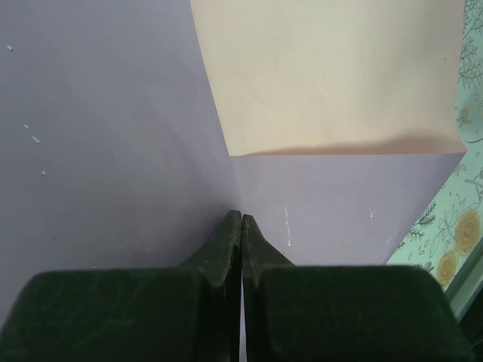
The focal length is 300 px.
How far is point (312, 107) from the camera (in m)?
0.17
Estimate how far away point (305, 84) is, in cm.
16.8
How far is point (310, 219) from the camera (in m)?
0.18
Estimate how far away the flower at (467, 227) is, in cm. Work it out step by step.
Actual size ≈ 3.9 cm
Edges: (467, 210), (467, 253)
Size in the image = 253 − 210 = 43 px
Depth = focal length × actual size ÷ size in the image = 300 × 3.9 ÷ 43 = 27.2 cm
